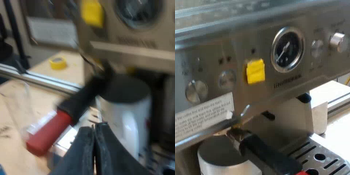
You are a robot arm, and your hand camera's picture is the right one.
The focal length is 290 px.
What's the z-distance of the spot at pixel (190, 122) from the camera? I'd say 242 millimetres.
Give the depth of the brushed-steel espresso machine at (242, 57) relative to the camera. Roughly 257 millimetres from the viewpoint.
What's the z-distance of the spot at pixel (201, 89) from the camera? Around 239 millimetres.
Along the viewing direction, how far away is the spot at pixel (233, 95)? Roughly 263 millimetres.
